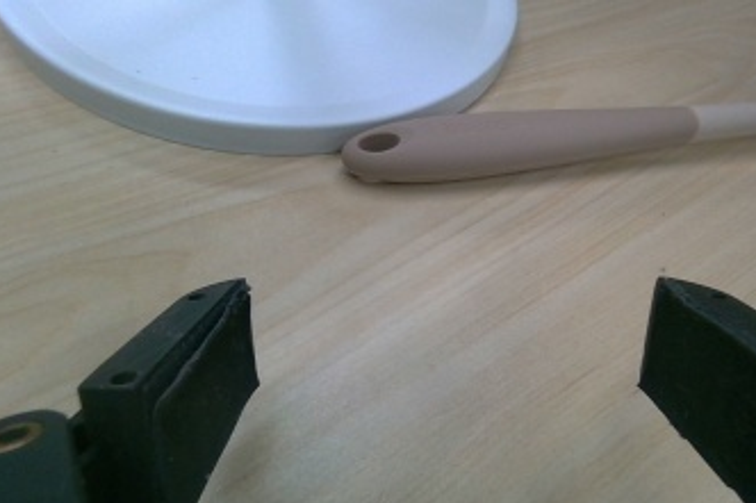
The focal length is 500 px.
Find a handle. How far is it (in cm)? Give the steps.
Pixel: (456, 146)
Edge pixels: (517, 113), (523, 170)
Apparent size = sqrt((523 - 517)**2 + (170 - 113)**2) = 57 px
Actual size ~ 1.9 cm
Depth = focal length * actual size / apparent size = 500 * 1.9 / 57 = 16.7 cm
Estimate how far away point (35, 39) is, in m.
0.158
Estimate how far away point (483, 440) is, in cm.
12.6
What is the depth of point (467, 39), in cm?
19.8
